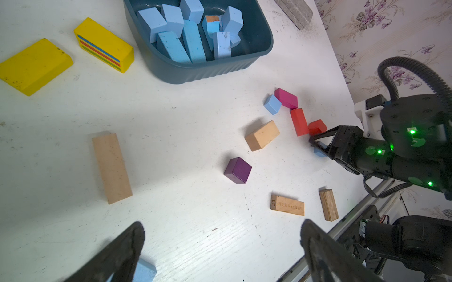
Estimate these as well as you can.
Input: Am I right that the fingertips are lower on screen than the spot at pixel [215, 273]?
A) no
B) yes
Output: A
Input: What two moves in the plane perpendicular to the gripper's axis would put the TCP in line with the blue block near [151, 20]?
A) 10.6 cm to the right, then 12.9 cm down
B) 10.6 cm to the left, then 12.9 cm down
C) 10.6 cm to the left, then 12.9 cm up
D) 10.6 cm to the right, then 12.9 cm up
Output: C
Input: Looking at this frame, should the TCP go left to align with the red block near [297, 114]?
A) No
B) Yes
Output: A
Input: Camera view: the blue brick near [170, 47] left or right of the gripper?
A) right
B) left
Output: B
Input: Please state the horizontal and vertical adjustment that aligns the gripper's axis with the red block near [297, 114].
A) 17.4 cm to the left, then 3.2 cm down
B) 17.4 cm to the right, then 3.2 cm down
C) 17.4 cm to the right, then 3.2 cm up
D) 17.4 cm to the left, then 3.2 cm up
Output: B
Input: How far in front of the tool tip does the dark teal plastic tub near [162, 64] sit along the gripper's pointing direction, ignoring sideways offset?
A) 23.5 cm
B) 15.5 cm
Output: B
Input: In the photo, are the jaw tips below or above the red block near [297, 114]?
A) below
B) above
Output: A
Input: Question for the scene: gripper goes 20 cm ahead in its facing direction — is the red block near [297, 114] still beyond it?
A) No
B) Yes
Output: B
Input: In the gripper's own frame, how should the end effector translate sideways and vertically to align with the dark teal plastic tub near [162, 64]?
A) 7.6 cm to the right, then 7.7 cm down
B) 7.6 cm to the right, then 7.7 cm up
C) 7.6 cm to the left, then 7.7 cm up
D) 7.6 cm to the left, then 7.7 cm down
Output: C
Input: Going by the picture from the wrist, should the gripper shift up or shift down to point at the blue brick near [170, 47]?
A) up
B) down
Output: A
